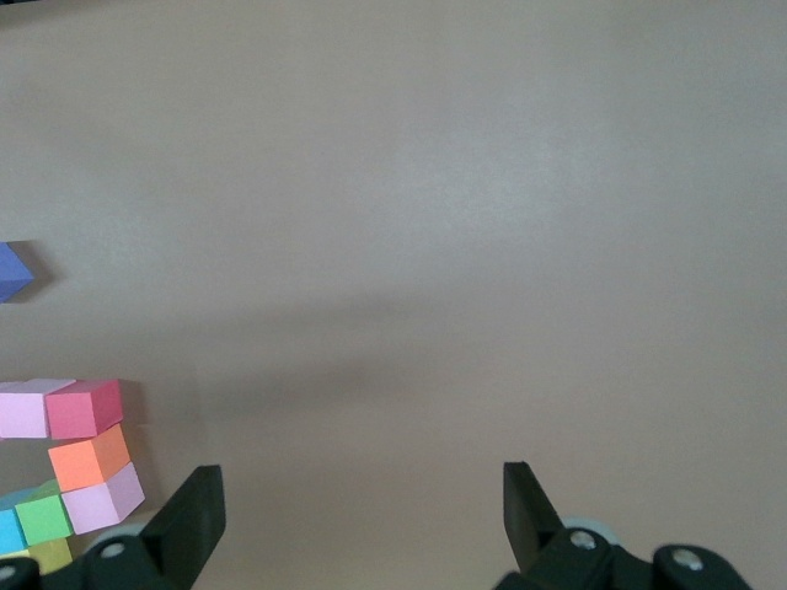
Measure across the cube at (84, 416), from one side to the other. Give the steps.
Physical size ≈ 7.7 cm
Edge pixels: (81, 381), (87, 437)
Size in pixels = sqrt((87 - 81)^2 + (437 - 381)^2) = 56 px
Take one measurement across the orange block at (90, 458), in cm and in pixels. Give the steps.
Physical size ≈ 6.0 cm
Edge pixels: (84, 440), (99, 483)
Size in pixels = sqrt((99 - 84)^2 + (483 - 440)^2) = 46 px
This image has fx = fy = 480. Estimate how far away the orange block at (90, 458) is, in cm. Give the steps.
Distance = focal length * physical size / size in pixels = 480 * 6.0 / 46 = 62.6 cm
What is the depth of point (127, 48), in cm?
60.3
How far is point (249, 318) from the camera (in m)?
0.641
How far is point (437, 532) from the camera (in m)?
0.669
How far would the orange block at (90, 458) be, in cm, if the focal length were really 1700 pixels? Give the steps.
Distance = focal length * physical size / size in pixels = 1700 * 6.0 / 46 = 221.7 cm
